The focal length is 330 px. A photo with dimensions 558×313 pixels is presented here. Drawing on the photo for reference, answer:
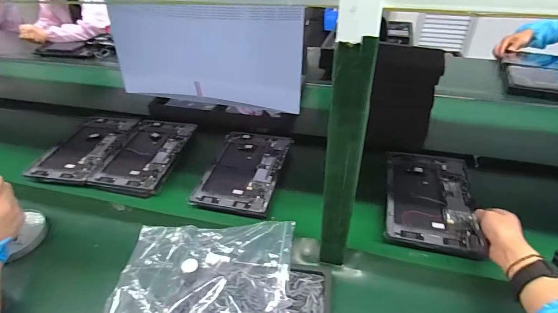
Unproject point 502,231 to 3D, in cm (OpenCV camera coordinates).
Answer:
(34.2, 11.5, 50.0)

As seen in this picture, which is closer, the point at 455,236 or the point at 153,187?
the point at 455,236

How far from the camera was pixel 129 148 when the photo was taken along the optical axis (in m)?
0.827

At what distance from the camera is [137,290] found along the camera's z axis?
519 millimetres

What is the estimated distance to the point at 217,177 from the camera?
0.737 meters

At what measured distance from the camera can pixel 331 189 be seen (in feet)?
1.482

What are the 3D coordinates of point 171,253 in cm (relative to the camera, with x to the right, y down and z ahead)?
(-19.3, 17.4, 58.5)

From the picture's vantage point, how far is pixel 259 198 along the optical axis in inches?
26.57

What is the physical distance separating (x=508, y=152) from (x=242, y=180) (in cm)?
118.5

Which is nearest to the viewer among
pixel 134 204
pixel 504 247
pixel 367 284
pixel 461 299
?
pixel 504 247

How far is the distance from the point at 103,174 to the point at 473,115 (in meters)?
1.348

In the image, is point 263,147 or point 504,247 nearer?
point 504,247

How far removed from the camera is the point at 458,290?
558 mm

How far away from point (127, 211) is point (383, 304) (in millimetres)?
537

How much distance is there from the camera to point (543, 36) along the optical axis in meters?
1.367

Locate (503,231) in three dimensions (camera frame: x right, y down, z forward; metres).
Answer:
(0.343, 0.115, 0.498)

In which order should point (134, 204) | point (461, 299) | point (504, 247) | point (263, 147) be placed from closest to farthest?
point (504, 247) < point (461, 299) < point (134, 204) < point (263, 147)

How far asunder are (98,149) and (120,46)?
0.275 metres

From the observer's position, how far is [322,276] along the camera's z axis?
1.778ft

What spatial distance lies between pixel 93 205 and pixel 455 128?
135.6cm

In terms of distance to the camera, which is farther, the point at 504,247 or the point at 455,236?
the point at 455,236

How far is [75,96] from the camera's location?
213.9cm

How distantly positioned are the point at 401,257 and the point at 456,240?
100 mm
